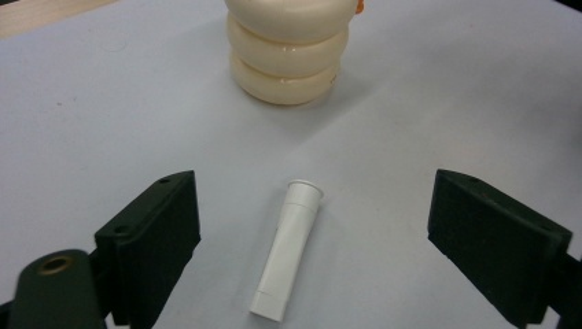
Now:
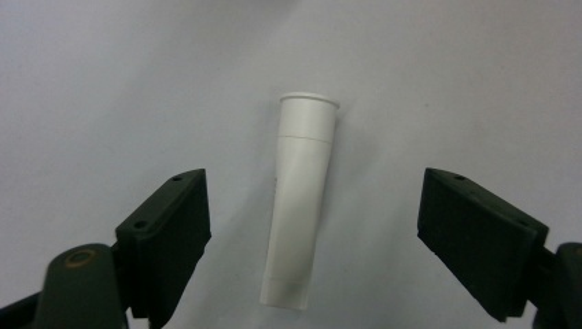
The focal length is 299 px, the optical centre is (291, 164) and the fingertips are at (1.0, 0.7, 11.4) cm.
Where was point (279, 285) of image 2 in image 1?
[267, 299]
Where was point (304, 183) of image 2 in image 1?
[296, 232]
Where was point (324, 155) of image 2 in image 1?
[310, 220]
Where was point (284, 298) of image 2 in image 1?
[268, 309]
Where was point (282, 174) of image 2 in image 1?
[282, 226]
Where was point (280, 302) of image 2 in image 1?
[265, 312]
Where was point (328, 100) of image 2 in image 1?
[318, 188]
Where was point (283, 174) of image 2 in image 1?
[283, 226]
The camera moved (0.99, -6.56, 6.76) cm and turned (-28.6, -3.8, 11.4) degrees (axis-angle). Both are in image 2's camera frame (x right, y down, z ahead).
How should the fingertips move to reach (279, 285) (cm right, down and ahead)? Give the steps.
In image 1: (267, 299)
Lens distortion: small
Corrected for the turn = (267, 299) rotated by (28.6, 3.8, -11.4) degrees = (299, 142)
Parallax in y = 142 - 285 = -143 px
Pixels from centre = 142 - 164 = -22 px
Depth = (focal length * move down - pixels from centre * move ahead) / parallax = (299 * (-6.56) - (-22) * 6.76) / (-143) = (-1961.44 - (-148.72)) / (-143) = -1812.72 / (-143) = 12.7 cm
Right of the camera = (x - centre x) * depth / focal length = (279 - 291) * 12.7 / 299 = -0.5 cm
Down from the camera = (y - centre y) * depth / focal length = (285 - 164) * 12.7 / 299 = 5.1 cm
From the fingertips = (right, down, depth) - fingertips = (-0.5, 5.1, 12.7) - (1.0, 0.7, 11.4) = (-1.5, 4.4, 1.3) cm
Would the fingertips close on that exact spot? no
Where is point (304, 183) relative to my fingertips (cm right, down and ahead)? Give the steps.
In image 1: (296, 232)
Lens distortion: small
Corrected for the turn = (296, 232) rotated by (28.6, 3.8, -11.4) degrees = (315, 76)
Parallax in y = 76 - 183 = -107 px
Pixels from centre = 76 - 164 = -88 px
Depth = (focal length * move down - pixels from centre * move ahead) / parallax = (299 * (-6.56) - (-88) * 6.76) / (-107) = (-1961.44 - (-594.88)) / (-107) = -1366.56 / (-107) = 12.8 cm
Right of the camera = (x - centre x) * depth / focal length = (304 - 291) * 12.8 / 299 = 0.6 cm
Down from the camera = (y - centre y) * depth / focal length = (183 - 164) * 12.8 / 299 = 0.8 cm
From the fingertips = (right, down, depth) - fingertips = (0.6, 0.8, 12.8) - (1.0, 0.7, 11.4) = (-0.4, 0.1, 1.4) cm
Would the fingertips close on that exact spot? maybe
